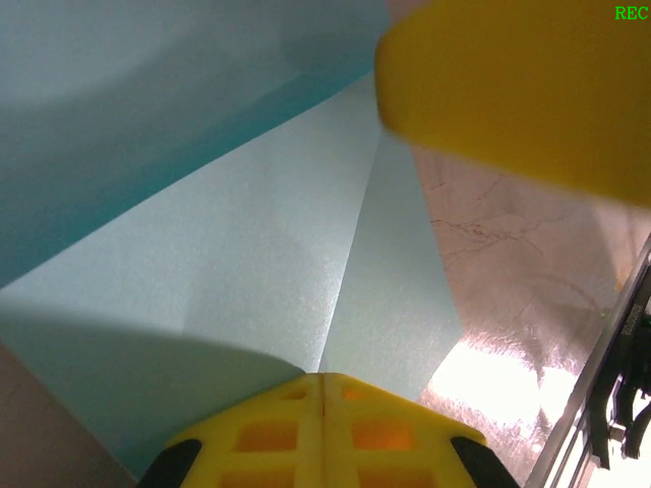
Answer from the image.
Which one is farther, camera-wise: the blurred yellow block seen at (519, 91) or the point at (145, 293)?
The point at (145, 293).

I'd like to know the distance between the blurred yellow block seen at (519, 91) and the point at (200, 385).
Roughly 2.7 in.

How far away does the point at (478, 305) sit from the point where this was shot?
Roughly 5.9 in.

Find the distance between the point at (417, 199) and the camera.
Roughly 4.6 in.

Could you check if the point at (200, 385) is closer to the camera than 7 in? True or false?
True.

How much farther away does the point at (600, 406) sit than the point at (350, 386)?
Roughly 7.5 in.

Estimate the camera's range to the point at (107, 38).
Roughly 2.4 in.

